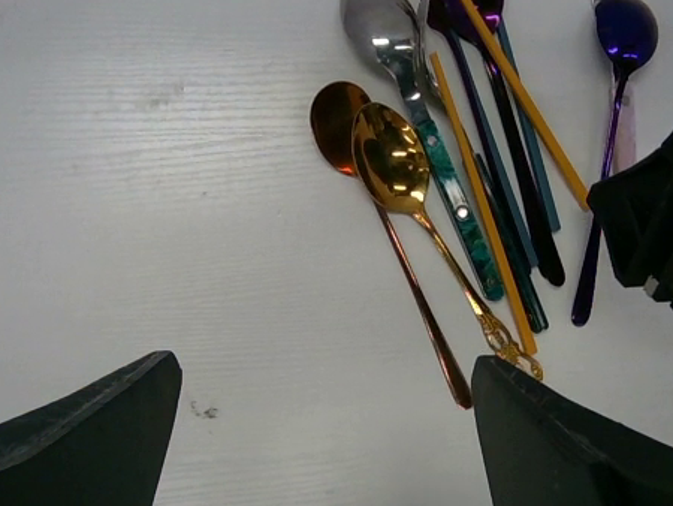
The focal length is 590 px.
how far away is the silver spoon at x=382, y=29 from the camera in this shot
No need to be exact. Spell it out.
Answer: thirty-four centimetres
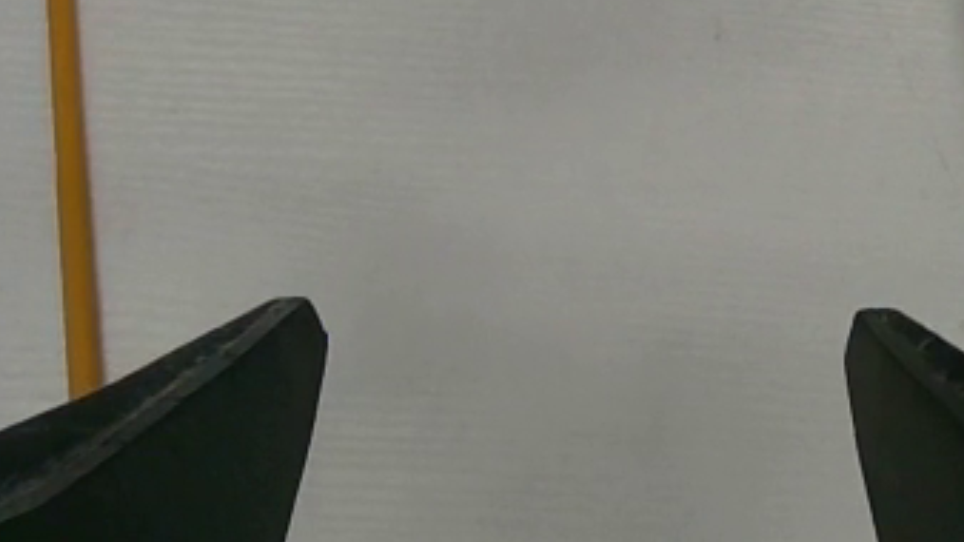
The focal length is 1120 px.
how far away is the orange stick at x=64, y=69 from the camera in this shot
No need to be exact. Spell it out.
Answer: twenty-four centimetres
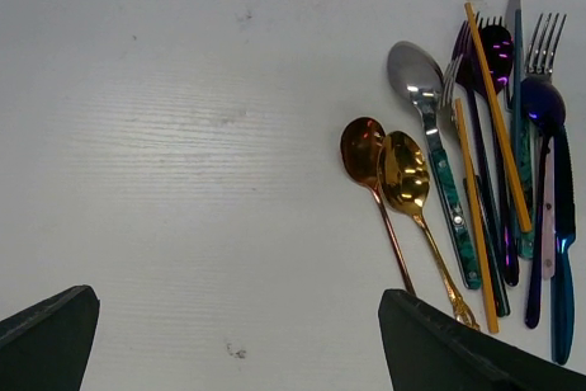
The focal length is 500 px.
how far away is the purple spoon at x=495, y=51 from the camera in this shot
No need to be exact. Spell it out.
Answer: thirty-nine centimetres
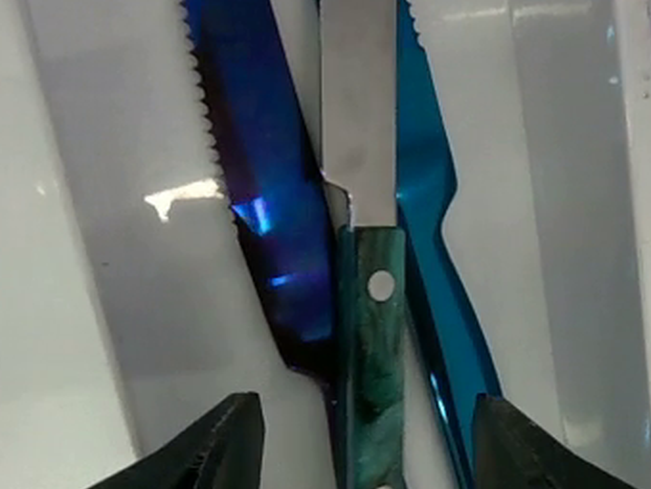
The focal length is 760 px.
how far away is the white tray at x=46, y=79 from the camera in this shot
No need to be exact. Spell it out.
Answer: fourteen centimetres
